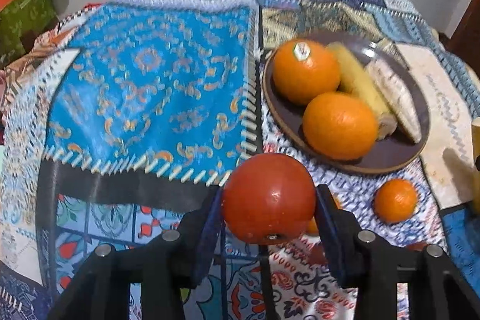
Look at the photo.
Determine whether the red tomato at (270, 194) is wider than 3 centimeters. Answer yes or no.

yes

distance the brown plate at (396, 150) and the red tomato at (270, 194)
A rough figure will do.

17 centimeters

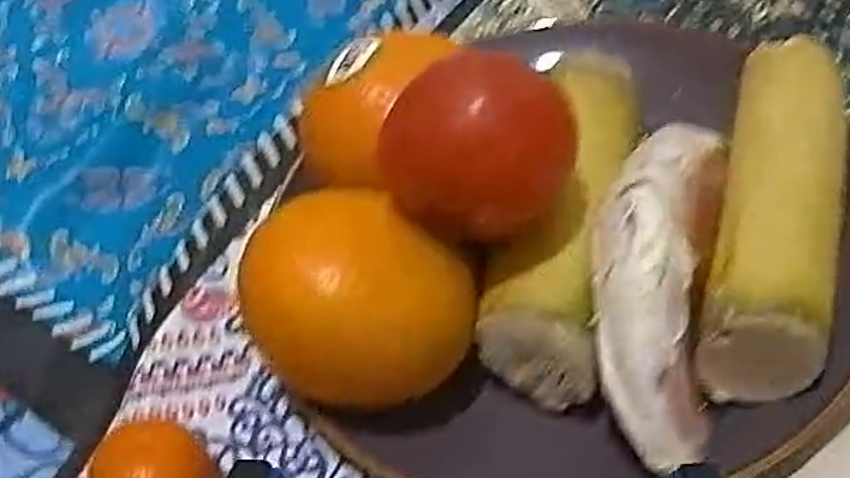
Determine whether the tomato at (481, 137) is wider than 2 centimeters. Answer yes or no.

yes

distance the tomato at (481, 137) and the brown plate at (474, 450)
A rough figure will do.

8 centimeters

